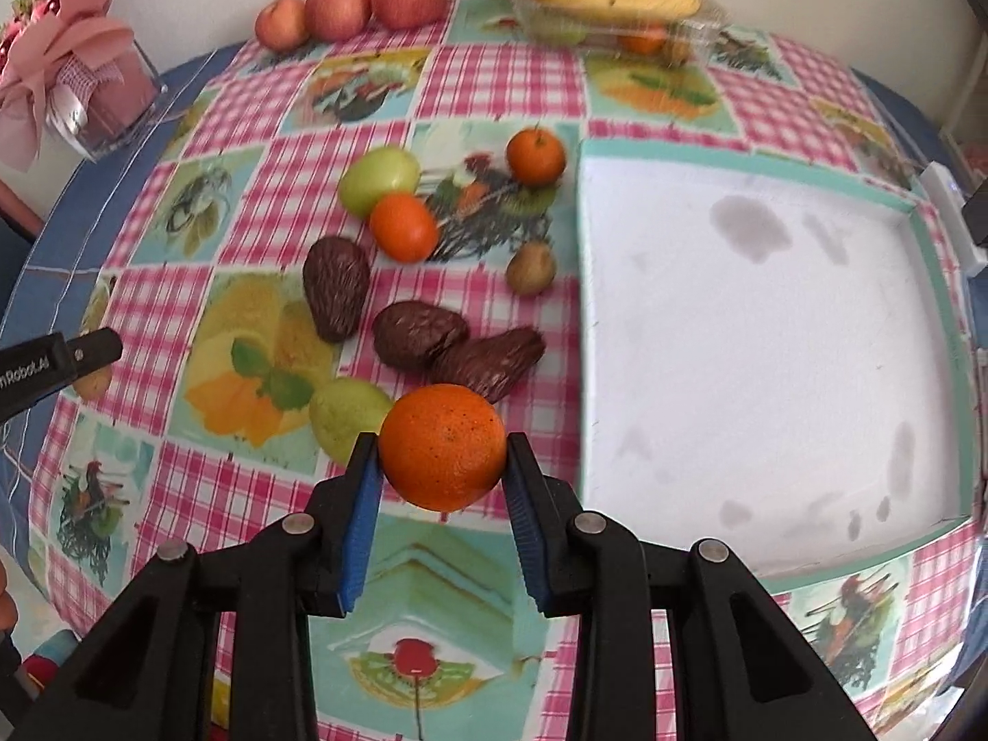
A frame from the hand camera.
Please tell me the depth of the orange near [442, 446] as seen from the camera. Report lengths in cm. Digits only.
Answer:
10.5
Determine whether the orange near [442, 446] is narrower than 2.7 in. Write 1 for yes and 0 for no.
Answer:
1
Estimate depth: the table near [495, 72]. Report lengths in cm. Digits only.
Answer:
28.6
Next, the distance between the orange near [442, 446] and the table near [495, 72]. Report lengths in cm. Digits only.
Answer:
30.3
